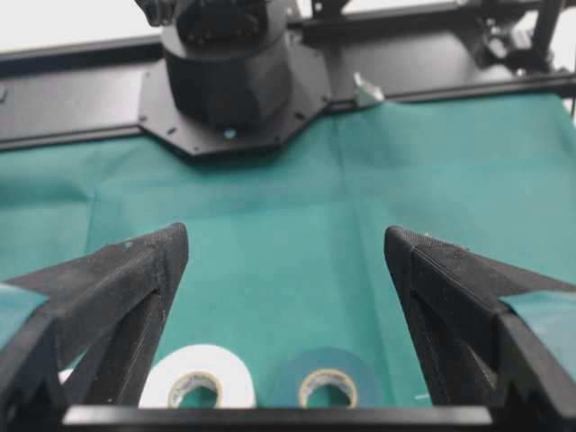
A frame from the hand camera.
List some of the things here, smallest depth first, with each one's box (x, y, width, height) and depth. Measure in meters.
1. blue tape roll: [271, 347, 112, 61]; 0.391 m
2. white tape roll: [140, 345, 116, 64]; 0.398 m

